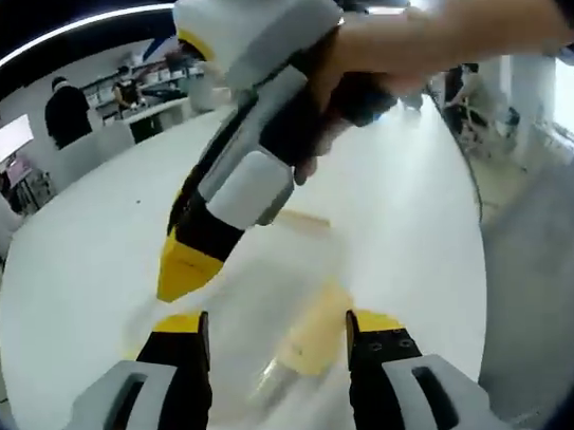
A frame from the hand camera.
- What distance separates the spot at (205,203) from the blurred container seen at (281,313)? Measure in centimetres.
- Looks like 15.1 cm.
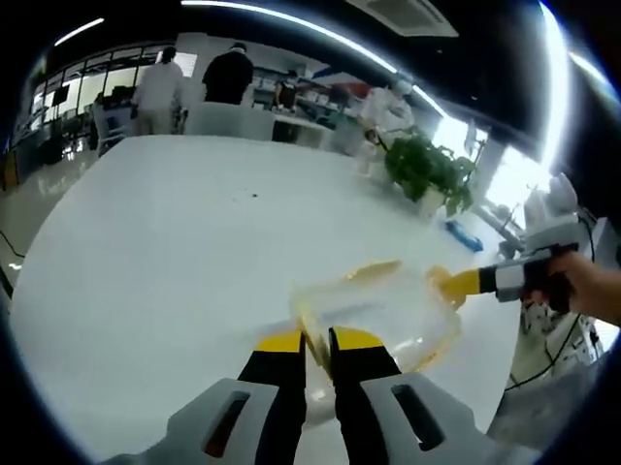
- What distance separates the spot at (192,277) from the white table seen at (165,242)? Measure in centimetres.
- Looks like 7.9 cm.
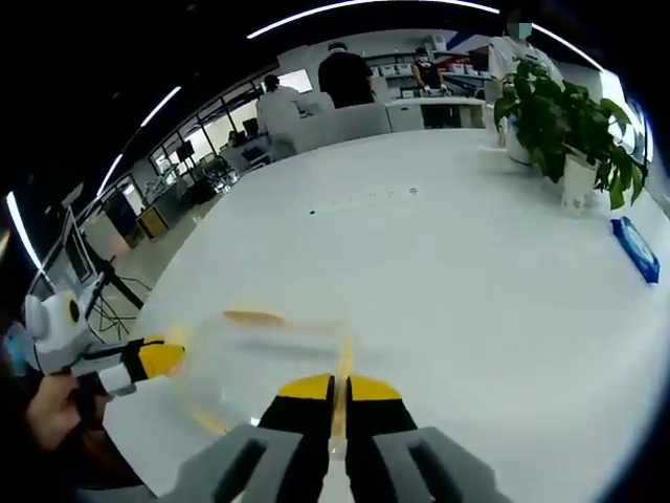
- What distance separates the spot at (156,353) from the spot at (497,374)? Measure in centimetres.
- Looks like 31.2 cm.
